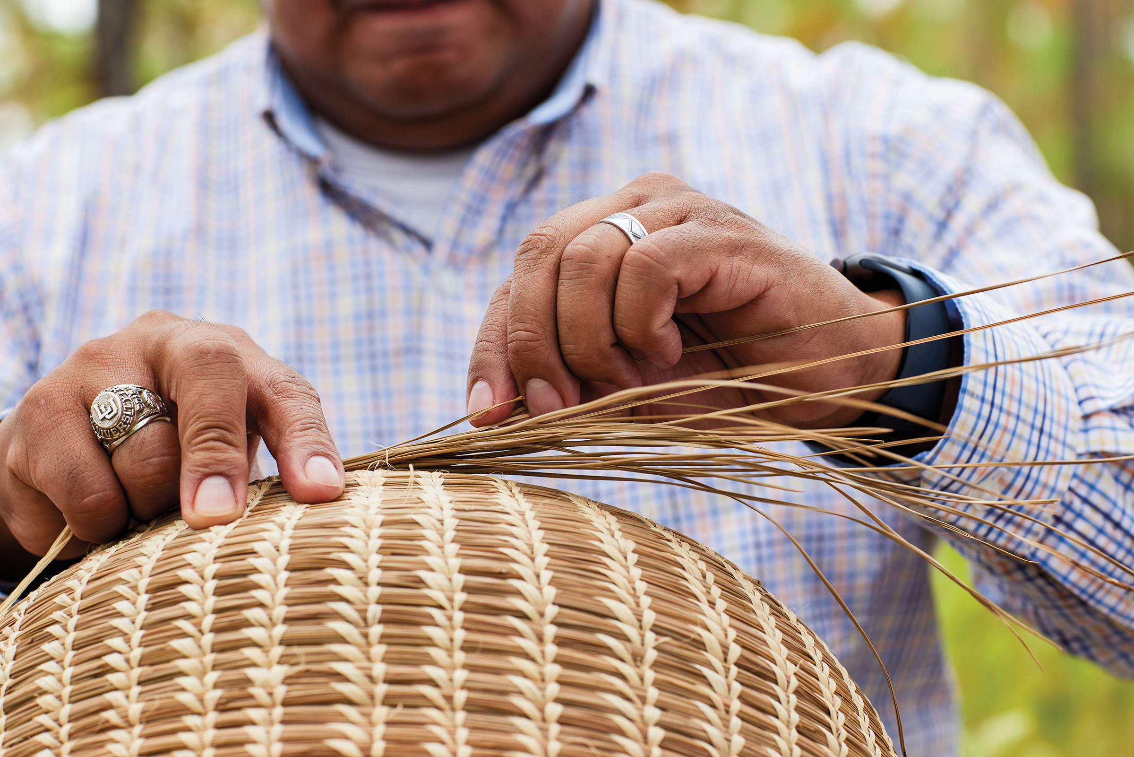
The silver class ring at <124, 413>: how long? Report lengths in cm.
2.6 centimetres
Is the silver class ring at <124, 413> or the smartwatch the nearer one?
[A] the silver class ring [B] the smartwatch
A
